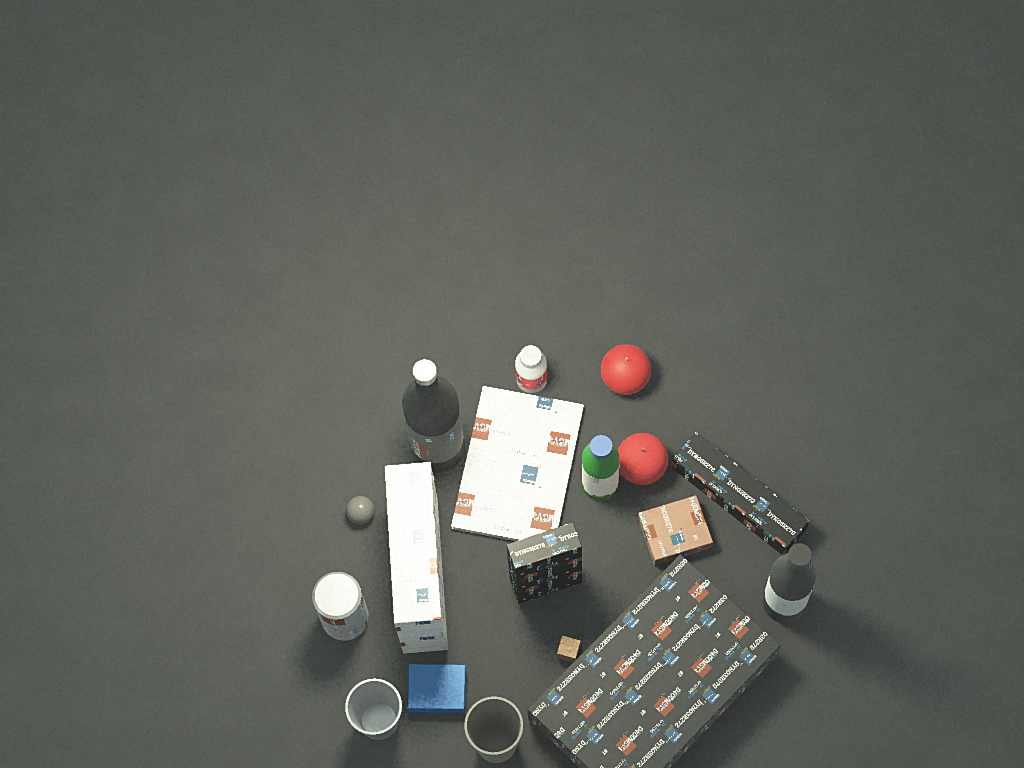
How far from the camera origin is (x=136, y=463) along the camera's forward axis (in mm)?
3157

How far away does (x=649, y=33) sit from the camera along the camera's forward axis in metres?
3.385

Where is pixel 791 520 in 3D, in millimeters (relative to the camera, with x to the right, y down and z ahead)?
(388, 189, 3056)

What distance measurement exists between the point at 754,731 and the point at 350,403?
74.1 centimetres

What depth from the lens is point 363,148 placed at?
3327 mm

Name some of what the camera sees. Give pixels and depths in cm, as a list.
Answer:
- book (517,465): 312.6 cm

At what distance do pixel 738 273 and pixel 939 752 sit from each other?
0.750m

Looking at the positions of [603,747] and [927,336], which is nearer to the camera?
[603,747]

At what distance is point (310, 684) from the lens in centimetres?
303.4

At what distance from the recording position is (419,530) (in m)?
2.938

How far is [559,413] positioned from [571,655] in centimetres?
35.8

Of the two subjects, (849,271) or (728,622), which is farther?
(849,271)

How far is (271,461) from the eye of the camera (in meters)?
3.152

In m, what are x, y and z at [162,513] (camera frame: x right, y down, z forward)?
(-0.496, 0.184, 3.129)

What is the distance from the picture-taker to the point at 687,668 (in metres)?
2.967

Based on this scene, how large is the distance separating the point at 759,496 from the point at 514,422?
365mm

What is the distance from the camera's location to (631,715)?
9.667 feet

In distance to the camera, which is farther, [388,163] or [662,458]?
[388,163]
